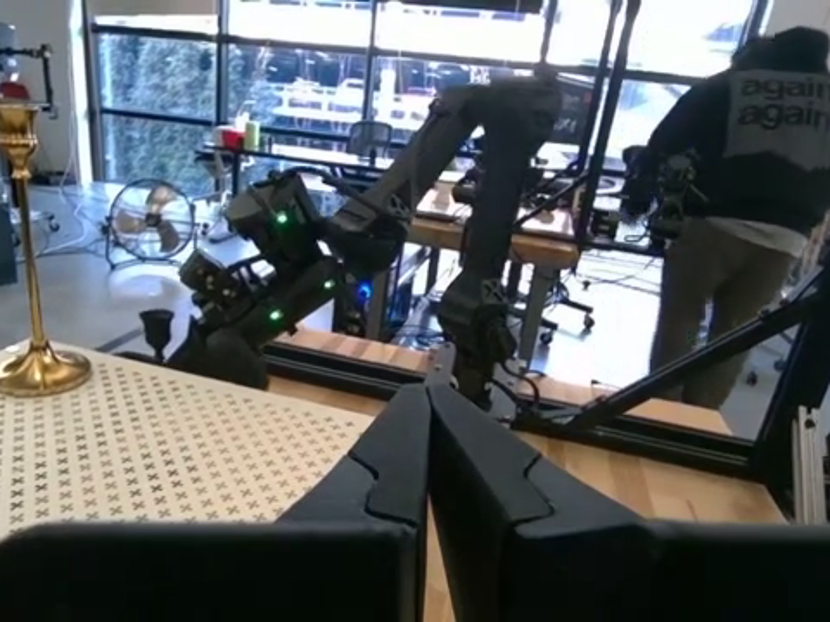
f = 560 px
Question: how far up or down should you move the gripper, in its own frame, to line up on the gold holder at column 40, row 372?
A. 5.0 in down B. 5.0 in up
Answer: A. 5.0 in down

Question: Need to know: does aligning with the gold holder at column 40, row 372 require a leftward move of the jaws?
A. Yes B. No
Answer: A. Yes

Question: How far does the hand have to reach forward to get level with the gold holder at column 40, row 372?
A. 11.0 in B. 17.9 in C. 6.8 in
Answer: A. 11.0 in

